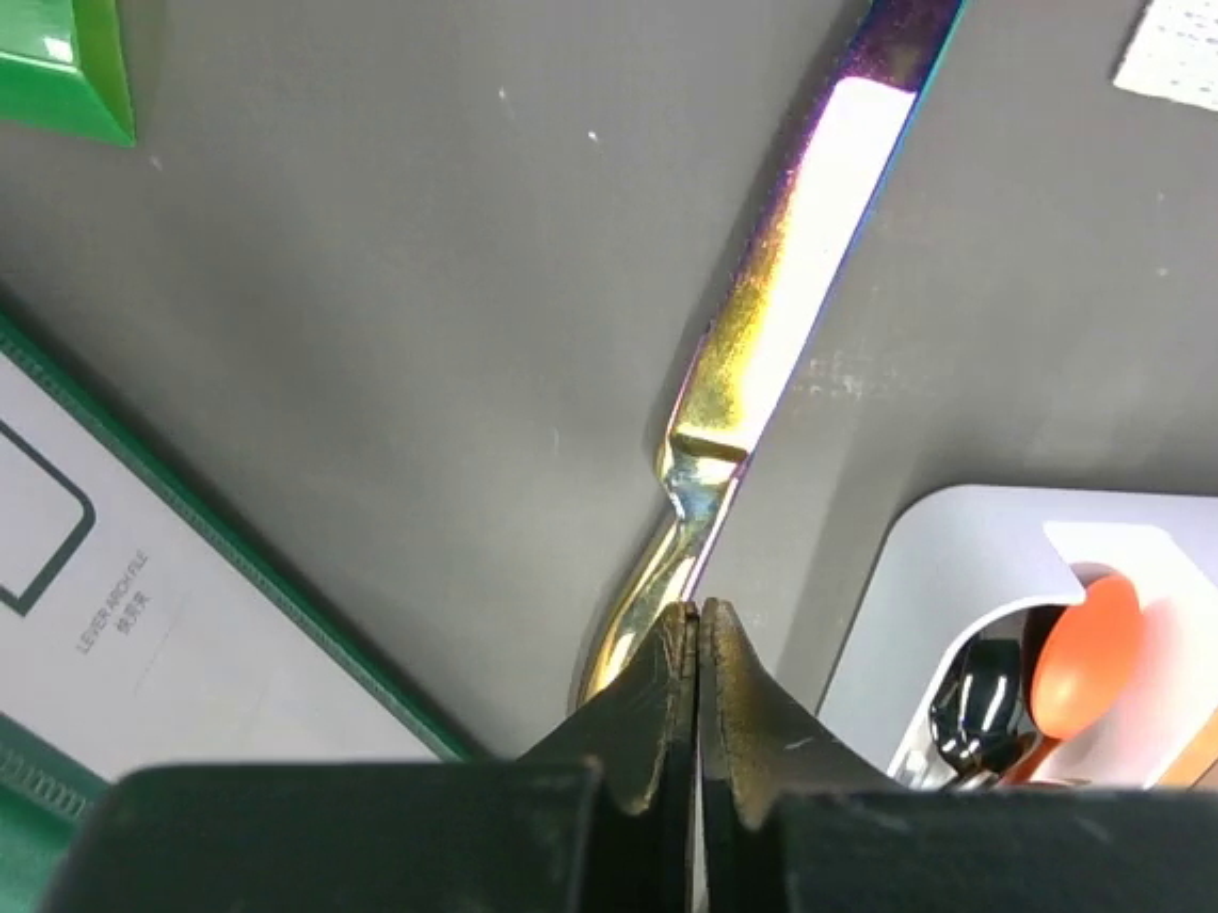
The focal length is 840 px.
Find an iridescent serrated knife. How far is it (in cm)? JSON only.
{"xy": [864, 107], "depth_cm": 13.1}
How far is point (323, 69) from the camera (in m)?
0.12
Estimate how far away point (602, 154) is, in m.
0.13
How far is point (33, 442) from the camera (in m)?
0.12
